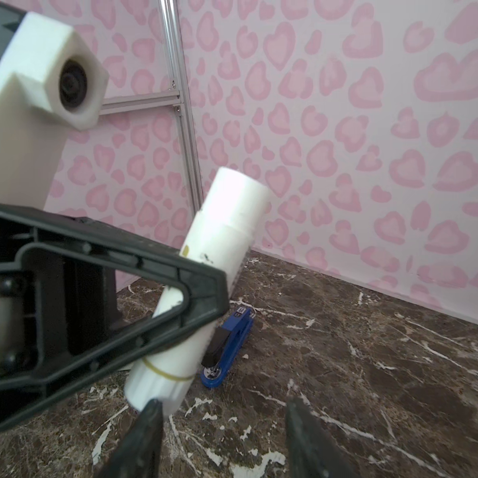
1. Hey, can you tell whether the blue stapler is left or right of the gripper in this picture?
right
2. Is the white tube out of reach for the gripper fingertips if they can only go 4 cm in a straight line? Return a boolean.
True
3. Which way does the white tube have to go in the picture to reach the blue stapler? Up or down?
down
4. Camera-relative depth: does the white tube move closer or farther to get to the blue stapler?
farther
